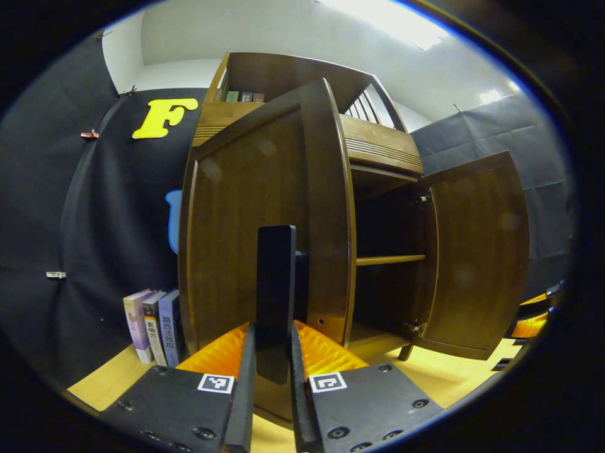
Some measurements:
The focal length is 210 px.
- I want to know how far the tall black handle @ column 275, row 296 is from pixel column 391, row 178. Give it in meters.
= 0.459
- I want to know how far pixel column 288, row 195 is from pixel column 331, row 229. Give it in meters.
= 0.053
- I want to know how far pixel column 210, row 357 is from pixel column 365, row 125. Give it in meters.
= 0.554
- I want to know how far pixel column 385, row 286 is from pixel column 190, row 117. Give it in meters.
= 1.142
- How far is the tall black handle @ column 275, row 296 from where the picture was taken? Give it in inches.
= 4.5
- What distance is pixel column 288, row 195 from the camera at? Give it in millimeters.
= 166
